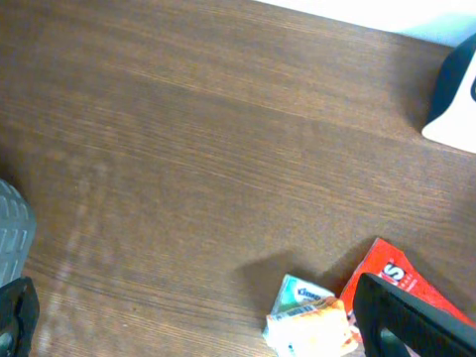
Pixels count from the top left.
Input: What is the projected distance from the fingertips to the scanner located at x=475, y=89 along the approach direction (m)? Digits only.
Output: 0.29
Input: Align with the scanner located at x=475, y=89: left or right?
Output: right
